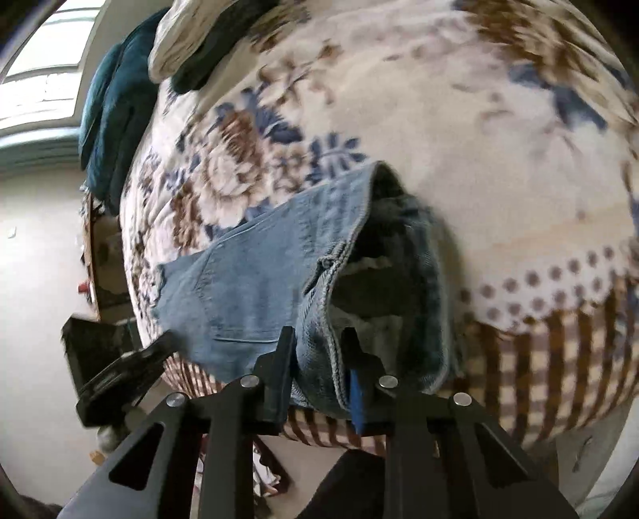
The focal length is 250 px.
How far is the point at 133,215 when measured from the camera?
71.9 cm

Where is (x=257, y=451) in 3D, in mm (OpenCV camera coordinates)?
(-350, 1052, 1147)

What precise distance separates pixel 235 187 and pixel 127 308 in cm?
179.9

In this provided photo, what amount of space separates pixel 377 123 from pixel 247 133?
18.8 cm

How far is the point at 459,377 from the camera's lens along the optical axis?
167mm

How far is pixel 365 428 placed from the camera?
0.063m

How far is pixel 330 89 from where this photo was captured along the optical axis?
20.4 centimetres

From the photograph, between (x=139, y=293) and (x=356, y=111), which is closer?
(x=356, y=111)

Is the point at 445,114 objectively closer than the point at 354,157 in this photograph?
Yes

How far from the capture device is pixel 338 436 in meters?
0.236

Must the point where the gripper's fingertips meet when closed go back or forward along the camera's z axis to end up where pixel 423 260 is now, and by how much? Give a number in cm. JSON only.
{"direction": "forward", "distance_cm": 2.6}

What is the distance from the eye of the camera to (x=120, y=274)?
1.456 meters

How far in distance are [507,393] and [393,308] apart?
127 mm

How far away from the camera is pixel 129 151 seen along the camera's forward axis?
709 millimetres

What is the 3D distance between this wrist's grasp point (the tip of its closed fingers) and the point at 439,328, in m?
0.080

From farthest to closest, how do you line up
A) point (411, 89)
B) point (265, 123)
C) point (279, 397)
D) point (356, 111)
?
point (265, 123), point (356, 111), point (411, 89), point (279, 397)

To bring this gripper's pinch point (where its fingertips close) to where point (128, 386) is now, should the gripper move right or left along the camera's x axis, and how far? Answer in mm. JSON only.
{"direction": "left", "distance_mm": 189}

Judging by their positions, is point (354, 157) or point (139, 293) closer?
point (354, 157)

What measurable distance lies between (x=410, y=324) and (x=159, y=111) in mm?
868

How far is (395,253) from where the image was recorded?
16.8 cm

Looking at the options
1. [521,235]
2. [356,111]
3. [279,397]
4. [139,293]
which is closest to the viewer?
[279,397]

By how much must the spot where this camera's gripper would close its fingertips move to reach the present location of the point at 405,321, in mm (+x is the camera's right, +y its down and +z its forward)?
(61, -1, 36)

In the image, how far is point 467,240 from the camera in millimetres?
157

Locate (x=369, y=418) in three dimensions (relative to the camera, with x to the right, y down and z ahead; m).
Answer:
(0.015, 0.043, 0.063)

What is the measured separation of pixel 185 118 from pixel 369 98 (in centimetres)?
43.2

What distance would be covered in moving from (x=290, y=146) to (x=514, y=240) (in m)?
0.234

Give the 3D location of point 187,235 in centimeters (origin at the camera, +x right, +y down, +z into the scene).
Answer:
(-23.9, -6.8, 41.0)
